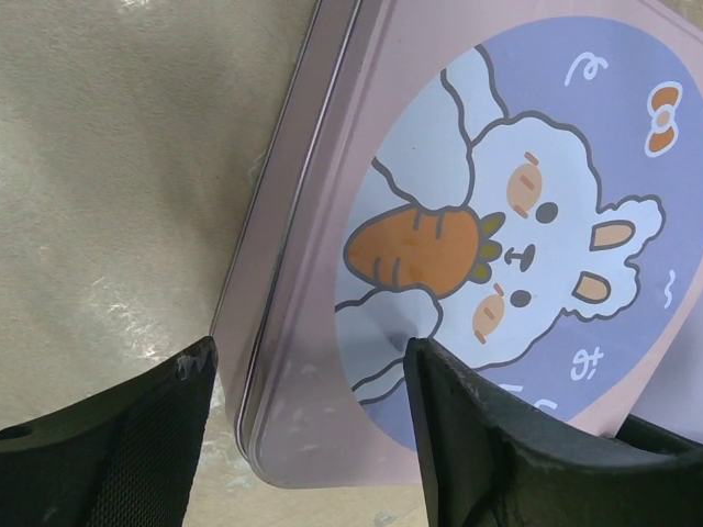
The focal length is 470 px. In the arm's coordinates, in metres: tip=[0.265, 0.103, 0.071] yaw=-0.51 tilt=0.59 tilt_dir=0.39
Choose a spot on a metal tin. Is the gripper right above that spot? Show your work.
Metal tin: at (515, 170)
Spot straight below the gripper: (321, 347)
Gap right in the image ≈ 0.065 m
Gap up in the image ≈ 0.051 m
Image right, in the arm's axes = (cos(yaw), sin(yaw)) = (cos(-0.51), sin(-0.51)) = (0.873, -0.488)
Image up, in the arm's axes = (-sin(yaw), cos(yaw)) = (0.488, 0.873)
Move = gap right · image right + gap up · image up = 0.065 · (0.873, -0.488) + 0.051 · (0.488, 0.873) = (0.082, 0.013) m
Target = tip + move = (0.265, 0.103) + (0.082, 0.013) = (0.347, 0.116) m
Length of the move = √(0.082² + 0.013²) = 0.083 m
Lined up (within 0.02 m)? 0.083 ≥ 0.02, so no
